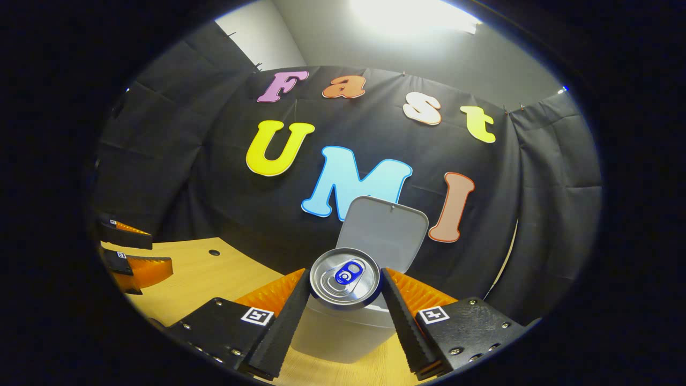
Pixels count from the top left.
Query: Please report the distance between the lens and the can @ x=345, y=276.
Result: 4.9 inches
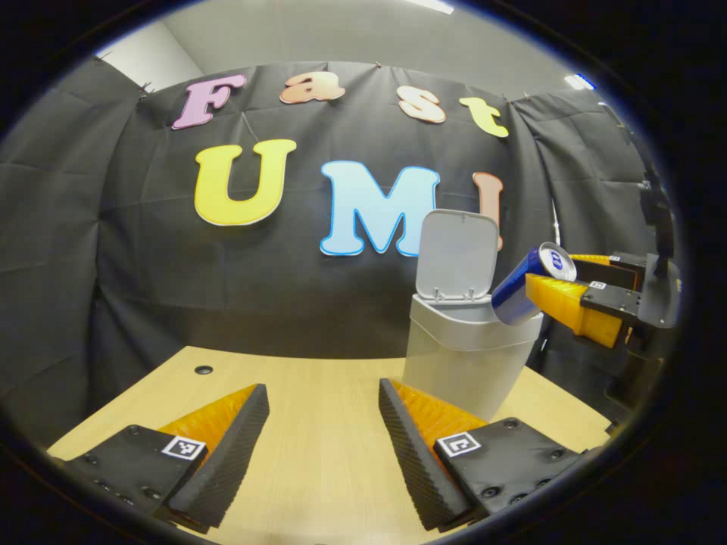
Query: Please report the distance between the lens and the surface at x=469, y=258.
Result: 20.6 inches
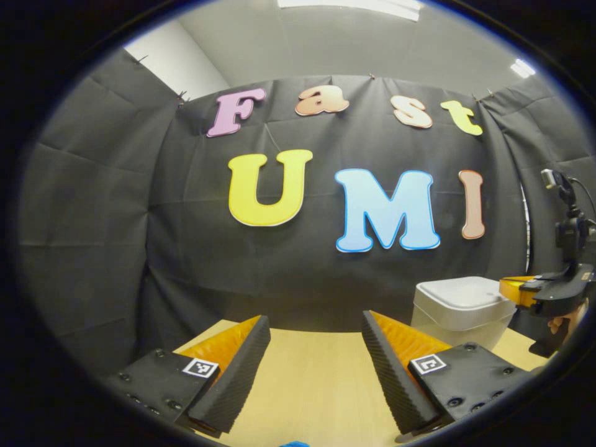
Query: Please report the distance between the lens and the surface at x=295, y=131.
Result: 28.9 inches
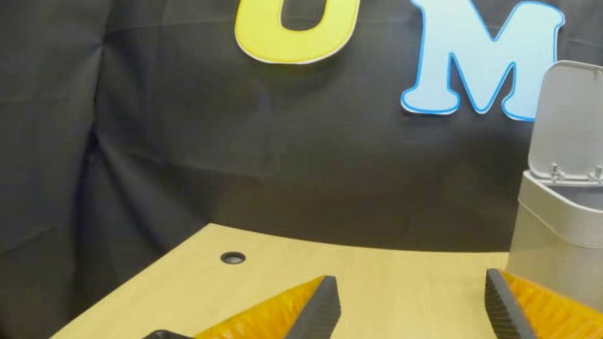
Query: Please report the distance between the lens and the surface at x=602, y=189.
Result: 13.7 inches
